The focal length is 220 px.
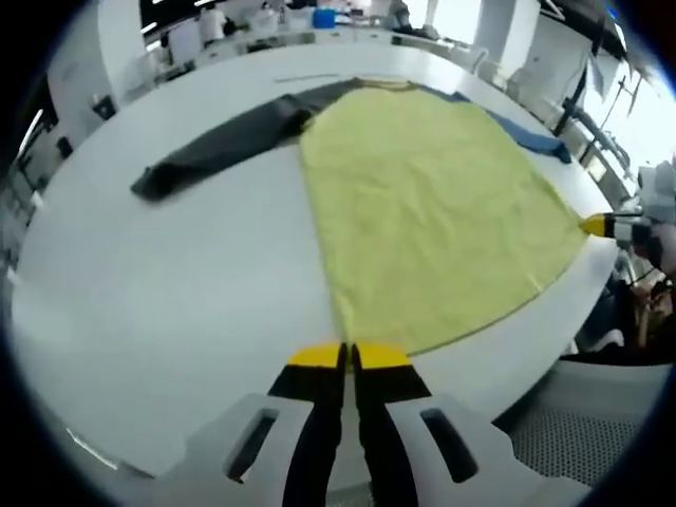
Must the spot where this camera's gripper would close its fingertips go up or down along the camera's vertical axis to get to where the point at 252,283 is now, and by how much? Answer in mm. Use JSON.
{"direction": "up", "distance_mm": 27}

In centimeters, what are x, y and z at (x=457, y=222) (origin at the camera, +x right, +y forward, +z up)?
(9.5, 17.4, 2.2)

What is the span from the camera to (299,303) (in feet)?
0.448

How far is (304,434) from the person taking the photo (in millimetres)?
47

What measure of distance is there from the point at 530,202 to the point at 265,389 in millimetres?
316

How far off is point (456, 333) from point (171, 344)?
0.198 meters

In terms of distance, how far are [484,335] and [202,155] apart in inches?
12.72

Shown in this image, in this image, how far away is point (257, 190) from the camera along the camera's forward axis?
0.605 feet

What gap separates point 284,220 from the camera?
169mm

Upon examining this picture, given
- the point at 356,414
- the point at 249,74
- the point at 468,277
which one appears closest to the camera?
the point at 356,414

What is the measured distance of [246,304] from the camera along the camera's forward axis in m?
0.133

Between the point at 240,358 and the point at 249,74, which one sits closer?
the point at 240,358

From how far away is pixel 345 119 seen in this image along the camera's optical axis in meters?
0.248

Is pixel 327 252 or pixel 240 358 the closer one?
pixel 240 358

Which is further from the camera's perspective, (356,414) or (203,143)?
(203,143)

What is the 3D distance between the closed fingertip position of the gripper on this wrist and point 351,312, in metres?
0.016

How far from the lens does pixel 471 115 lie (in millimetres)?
287

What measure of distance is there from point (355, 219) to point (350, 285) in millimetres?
54

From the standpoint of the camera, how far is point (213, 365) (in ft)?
0.362

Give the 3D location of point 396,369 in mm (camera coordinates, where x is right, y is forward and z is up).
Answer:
(22, 85, -52)

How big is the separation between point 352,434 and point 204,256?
160mm

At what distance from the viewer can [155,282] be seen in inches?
5.27

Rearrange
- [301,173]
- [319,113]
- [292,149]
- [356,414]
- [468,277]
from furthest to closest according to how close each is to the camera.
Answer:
[319,113] → [292,149] → [301,173] → [468,277] → [356,414]

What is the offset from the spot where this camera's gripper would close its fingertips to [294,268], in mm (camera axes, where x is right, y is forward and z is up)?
(-33, 24, 37)

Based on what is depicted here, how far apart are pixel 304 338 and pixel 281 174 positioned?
14.5 centimetres

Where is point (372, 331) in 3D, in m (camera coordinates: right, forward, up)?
(0.016, 0.129, -0.050)

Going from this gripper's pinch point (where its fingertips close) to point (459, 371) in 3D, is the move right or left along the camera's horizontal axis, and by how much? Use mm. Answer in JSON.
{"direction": "right", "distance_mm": 76}
